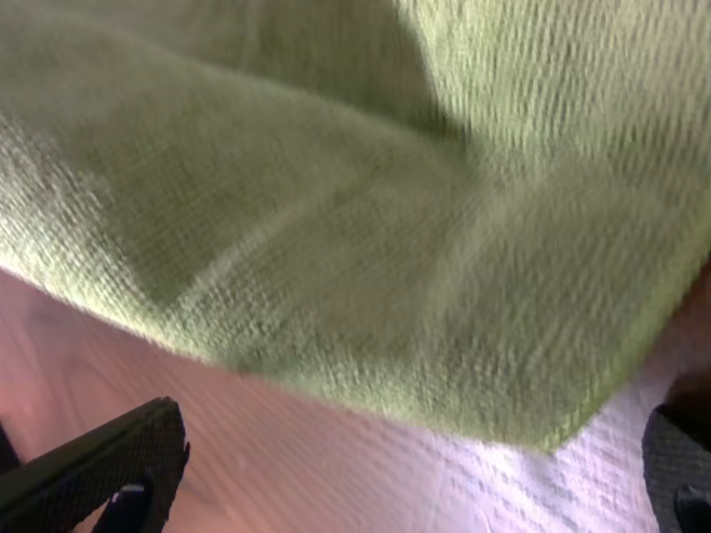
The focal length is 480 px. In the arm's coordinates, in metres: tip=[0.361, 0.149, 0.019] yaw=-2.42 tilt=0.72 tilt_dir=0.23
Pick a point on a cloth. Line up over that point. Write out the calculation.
Cloth: at (455, 178)
Spot straight below the gripper: (490, 392)
Error right in the picture ~ -0.005 m
Error up in the picture ~ 0.052 m
Picture right, in the arm's axes = (cos(yaw), sin(yaw)) = (cos(-2.42), sin(-2.42)) = (-0.751, -0.661)
Picture up, in the arm's axes = (-sin(yaw), cos(yaw)) = (0.661, -0.751)
Move = error right * picture right + error up * picture up = -0.005 * (-0.751, -0.661) + 0.052 * (0.661, -0.751) = (0.038, -0.036) m
New position = tip + move = (0.361, 0.149) + (0.038, -0.036) = (0.399, 0.113) m
Length of the move = sqrt(0.038**2 + (-0.036)**2) = 0.052 m
Lined up before the move (within 0.02 m)? 0.052 >= 0.02, so no
